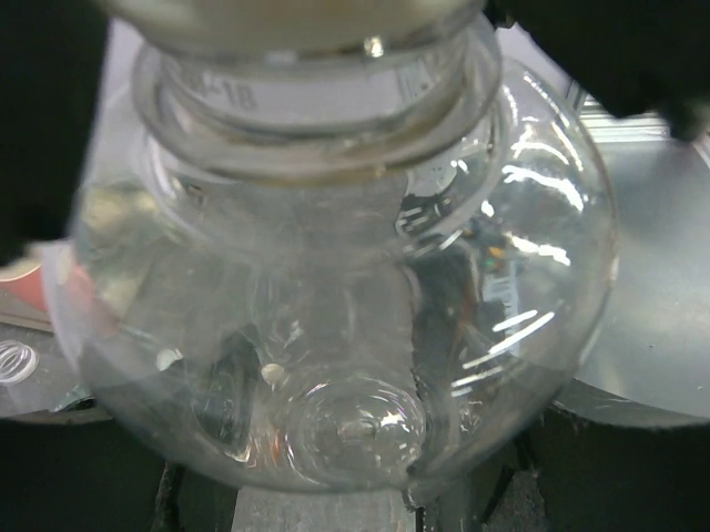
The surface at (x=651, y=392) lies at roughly 503 millimetres from the camera.
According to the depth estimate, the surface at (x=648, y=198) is 690 millimetres from the camera.
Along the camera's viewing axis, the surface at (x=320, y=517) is 454 millimetres out.
